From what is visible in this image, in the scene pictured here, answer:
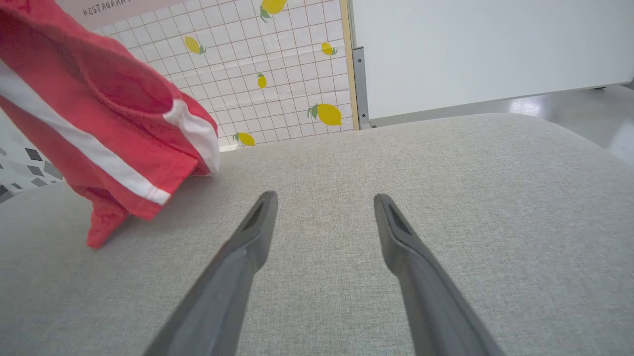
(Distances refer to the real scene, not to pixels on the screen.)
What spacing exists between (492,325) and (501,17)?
1082mm

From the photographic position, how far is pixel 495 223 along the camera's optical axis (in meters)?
0.205

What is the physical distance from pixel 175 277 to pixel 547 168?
383 mm

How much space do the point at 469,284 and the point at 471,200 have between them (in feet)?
0.294

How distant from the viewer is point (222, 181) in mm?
329

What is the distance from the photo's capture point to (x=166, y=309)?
19.2 cm

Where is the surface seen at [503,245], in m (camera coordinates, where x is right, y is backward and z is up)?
(0.145, -0.188, -0.054)

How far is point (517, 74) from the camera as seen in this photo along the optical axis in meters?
0.934

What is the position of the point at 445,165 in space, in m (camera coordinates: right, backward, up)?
(0.145, -0.278, 0.013)

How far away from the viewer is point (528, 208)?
0.699ft

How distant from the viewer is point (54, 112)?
0.611 ft

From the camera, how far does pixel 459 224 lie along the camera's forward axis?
210 millimetres

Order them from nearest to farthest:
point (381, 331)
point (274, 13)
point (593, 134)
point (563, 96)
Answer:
point (381, 331)
point (274, 13)
point (593, 134)
point (563, 96)

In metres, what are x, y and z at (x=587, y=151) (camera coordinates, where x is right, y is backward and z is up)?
(0.313, -0.270, 0.030)

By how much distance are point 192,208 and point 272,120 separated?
0.651 metres

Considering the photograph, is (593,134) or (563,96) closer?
(593,134)

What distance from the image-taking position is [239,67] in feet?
2.579

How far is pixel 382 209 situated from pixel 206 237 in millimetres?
209

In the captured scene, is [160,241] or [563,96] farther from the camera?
[563,96]

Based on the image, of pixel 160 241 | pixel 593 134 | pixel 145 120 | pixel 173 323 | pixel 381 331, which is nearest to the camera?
pixel 173 323

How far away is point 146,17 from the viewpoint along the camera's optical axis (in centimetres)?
70.5

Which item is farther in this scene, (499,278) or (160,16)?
(160,16)

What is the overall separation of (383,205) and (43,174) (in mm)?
1639
